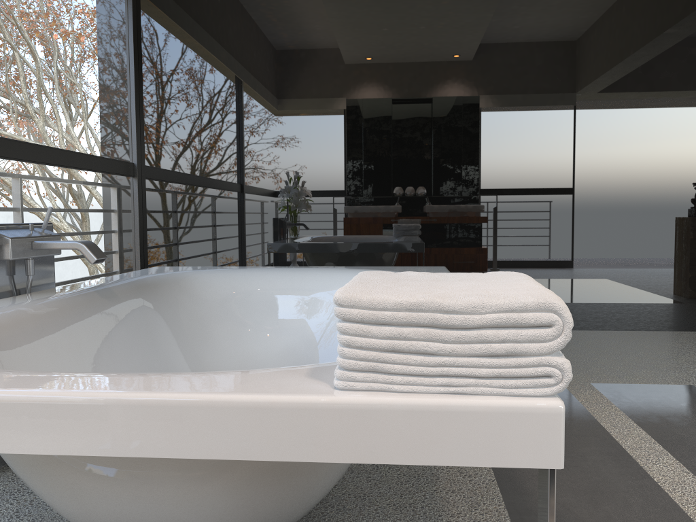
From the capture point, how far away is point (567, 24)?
12.0ft

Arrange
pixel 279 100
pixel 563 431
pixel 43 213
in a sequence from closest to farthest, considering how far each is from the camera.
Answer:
pixel 563 431 < pixel 279 100 < pixel 43 213

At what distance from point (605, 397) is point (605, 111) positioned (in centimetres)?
202

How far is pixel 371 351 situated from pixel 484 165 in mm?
3180

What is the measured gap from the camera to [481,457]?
740 mm

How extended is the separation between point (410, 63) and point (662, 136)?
1595mm

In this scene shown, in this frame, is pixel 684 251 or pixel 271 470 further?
pixel 684 251

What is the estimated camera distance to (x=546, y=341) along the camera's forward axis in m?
0.74

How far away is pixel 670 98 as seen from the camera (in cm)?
365

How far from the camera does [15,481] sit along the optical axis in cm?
168

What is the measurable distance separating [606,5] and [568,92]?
56 cm

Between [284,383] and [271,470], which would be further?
[271,470]

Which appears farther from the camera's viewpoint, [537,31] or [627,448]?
[537,31]

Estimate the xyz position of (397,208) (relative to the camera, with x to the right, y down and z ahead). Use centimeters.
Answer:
(31, -30, 383)

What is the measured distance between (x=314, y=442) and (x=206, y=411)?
0.14m

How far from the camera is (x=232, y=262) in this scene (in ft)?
13.0

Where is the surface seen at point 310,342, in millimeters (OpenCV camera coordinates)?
(-155, 358, 2471)

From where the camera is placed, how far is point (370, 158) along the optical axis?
12.6 feet

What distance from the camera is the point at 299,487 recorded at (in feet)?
3.70

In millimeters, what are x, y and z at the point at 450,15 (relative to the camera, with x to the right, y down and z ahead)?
(633, -1483, 3728)

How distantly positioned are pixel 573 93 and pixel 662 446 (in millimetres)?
2441

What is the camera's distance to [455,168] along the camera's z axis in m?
3.79

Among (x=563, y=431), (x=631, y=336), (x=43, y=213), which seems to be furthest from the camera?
(x=43, y=213)
